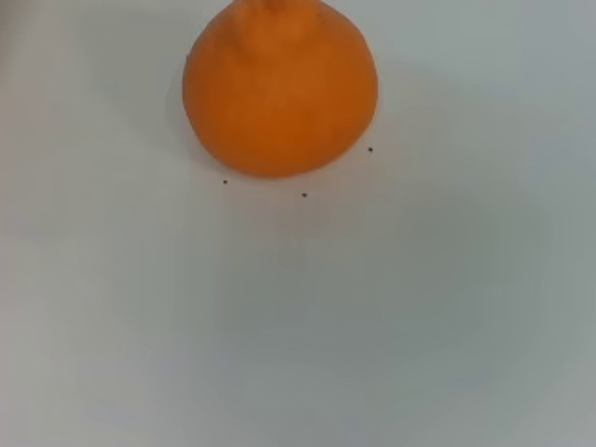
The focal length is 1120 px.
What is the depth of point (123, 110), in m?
0.527
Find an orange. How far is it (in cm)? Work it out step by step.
Position in the image: (280, 75)
Endpoints: (213, 156), (343, 17)
Span in the image = √((343 - 213)² + (156 - 17)²) = 190 px
Actual span ≈ 8.0 cm
Depth = focal length × actual span / span in the image = 1120 × 8.0 / 190 = 47.2 cm
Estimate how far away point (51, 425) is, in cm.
41.9
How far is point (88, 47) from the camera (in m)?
0.558
